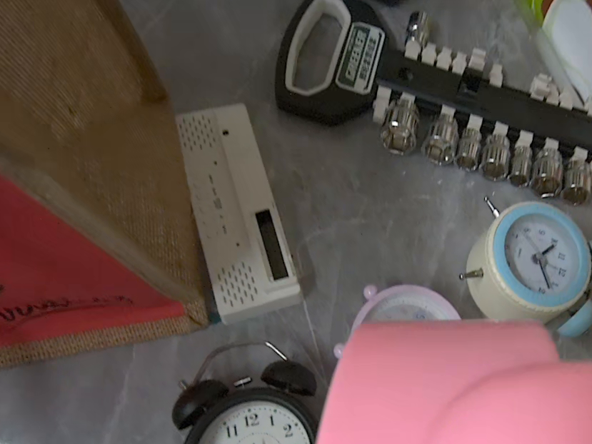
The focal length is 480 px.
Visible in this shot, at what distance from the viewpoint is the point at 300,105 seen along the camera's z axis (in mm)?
421

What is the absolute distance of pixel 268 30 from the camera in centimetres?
47.9

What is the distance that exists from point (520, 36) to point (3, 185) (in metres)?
0.455

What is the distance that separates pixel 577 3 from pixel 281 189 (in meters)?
0.337

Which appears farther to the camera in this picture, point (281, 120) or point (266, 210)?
point (281, 120)

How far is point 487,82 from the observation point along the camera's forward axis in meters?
0.436

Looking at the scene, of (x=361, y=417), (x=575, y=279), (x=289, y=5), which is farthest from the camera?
(x=289, y=5)

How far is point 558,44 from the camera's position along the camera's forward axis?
0.486m

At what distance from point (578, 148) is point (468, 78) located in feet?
0.372

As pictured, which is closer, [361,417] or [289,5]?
[361,417]

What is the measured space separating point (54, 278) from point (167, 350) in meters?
0.098

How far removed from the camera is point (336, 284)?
373 mm

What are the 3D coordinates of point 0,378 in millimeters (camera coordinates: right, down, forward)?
(-184, 98, 357)

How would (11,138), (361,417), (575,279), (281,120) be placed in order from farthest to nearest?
(281,120) > (575,279) > (11,138) > (361,417)

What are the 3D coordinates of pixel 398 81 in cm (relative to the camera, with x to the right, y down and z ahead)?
(9.3, -11.4, 43.3)

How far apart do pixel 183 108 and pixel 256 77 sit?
6.5 cm

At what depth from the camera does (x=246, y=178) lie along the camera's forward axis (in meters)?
0.390

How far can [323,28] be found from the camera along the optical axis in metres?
0.471

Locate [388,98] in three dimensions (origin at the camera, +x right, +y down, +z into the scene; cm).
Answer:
(8.3, -9.8, 42.8)

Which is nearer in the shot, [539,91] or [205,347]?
[205,347]

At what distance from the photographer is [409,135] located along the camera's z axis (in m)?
0.400

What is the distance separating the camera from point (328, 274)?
1.237 ft

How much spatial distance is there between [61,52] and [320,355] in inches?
8.64
